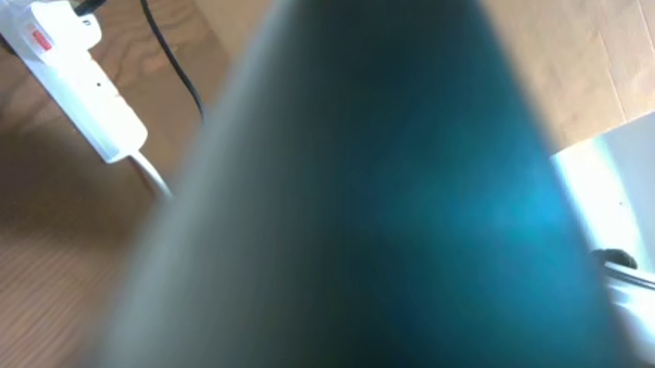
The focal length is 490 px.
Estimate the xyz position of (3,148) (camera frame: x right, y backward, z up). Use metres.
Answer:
(-0.257, -0.408, 0.029)

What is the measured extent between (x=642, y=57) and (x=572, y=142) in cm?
18.2

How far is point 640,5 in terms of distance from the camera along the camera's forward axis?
2.413 ft

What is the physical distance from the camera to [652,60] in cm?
76.6

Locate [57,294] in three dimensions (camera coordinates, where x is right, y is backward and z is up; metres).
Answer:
(-0.208, -0.395, -0.086)

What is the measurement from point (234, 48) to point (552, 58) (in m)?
0.560

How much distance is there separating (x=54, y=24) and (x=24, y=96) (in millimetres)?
68

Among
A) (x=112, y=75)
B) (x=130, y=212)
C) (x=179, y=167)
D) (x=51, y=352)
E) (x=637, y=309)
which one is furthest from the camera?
(x=179, y=167)

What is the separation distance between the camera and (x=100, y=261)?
445 millimetres

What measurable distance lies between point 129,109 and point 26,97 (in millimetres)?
99

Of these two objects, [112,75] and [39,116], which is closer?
[39,116]

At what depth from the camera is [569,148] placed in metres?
0.861

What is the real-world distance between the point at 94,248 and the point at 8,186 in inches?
3.33

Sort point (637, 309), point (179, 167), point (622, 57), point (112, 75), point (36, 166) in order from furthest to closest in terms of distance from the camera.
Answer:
point (622, 57) → point (179, 167) → point (112, 75) → point (36, 166) → point (637, 309)

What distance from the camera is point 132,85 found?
601 mm

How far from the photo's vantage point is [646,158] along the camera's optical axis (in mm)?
3341

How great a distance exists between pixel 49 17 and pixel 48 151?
0.116 metres

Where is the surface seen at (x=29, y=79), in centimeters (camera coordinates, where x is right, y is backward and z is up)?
(-26.9, -46.2, 9.5)

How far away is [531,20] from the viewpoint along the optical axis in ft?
2.554

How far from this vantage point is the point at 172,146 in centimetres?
62.3

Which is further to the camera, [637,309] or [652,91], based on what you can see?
[652,91]

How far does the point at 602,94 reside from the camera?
80.7cm
